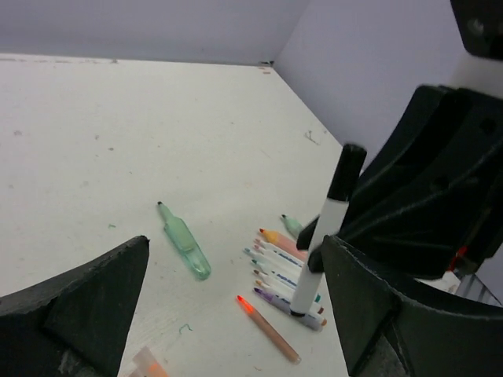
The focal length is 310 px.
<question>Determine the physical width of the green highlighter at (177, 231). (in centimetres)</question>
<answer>I'd say 2.4 centimetres.</answer>
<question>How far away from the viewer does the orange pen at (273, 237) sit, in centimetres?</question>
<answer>It's roughly 45.8 centimetres from the lens.</answer>
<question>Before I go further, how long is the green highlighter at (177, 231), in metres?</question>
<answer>around 0.118 metres</answer>
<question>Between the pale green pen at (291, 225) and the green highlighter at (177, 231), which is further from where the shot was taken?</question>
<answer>The farther one is the pale green pen.</answer>
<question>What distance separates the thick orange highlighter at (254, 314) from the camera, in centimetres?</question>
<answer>37.4 centimetres from the camera.</answer>
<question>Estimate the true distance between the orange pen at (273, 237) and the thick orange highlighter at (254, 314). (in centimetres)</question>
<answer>Roughly 12.0 centimetres.</answer>
